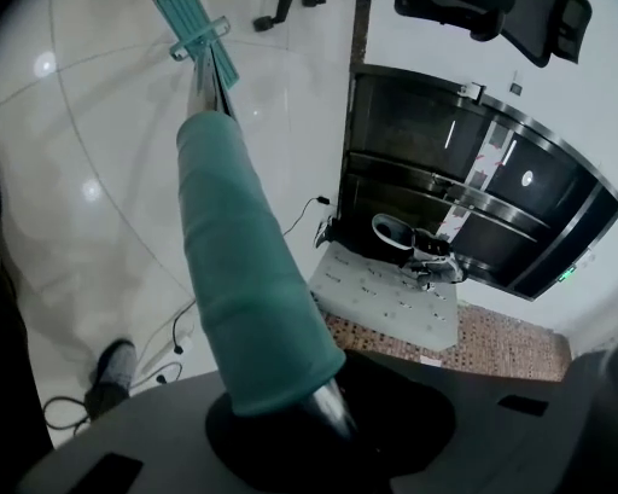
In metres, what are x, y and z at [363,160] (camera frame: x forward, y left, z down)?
(1.598, -0.507, -0.835)

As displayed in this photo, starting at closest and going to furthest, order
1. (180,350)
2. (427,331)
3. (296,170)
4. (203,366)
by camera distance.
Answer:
(180,350)
(203,366)
(296,170)
(427,331)

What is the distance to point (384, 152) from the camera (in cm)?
147.5

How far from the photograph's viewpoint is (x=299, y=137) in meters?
0.87

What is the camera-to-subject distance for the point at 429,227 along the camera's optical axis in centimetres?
173.7

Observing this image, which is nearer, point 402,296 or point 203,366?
point 203,366

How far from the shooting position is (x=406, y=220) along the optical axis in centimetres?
181.5

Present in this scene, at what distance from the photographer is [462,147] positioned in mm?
1103

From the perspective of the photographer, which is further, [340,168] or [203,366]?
[340,168]

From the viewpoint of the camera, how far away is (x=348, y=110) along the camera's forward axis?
1.30 meters

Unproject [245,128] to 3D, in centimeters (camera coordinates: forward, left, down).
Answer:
(55.5, 22.1, -40.2)

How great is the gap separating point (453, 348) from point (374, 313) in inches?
44.39

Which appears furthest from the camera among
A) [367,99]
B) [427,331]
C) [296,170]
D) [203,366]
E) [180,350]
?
[427,331]

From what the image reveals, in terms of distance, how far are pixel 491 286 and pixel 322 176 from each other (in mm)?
2480

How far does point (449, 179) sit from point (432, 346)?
5.710 feet

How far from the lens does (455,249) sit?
173.8cm

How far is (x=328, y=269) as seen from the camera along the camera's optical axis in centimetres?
195.2

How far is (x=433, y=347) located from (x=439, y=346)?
7.1cm

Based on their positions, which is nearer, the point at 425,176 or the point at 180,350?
the point at 180,350

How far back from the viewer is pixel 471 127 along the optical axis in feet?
3.17

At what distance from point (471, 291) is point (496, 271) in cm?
43.7

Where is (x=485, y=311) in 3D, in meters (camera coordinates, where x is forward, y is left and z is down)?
(1.767, -2.434, 0.877)

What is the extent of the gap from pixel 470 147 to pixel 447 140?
0.682 ft
